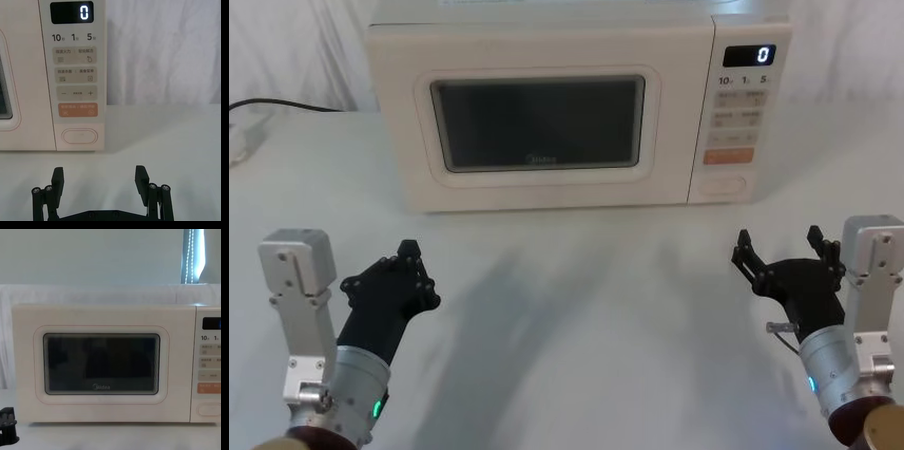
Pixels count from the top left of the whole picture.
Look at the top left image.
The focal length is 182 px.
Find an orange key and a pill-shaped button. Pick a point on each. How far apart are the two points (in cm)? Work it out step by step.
Orange key: pixel (78, 110), depth ≈ 27.5 cm
Pill-shaped button: pixel (79, 136), depth ≈ 29.5 cm
Gap across the image ≈ 4.2 cm
Depth gap = 29.5 − 27.5 = 2.0 cm
Straight-line distance = √(gap across the image² + depth gap²) = √(4.2² + 2.0²) = 4.7 cm
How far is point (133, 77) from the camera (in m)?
0.573
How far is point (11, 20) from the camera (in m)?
0.228
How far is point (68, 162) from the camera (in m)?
0.300
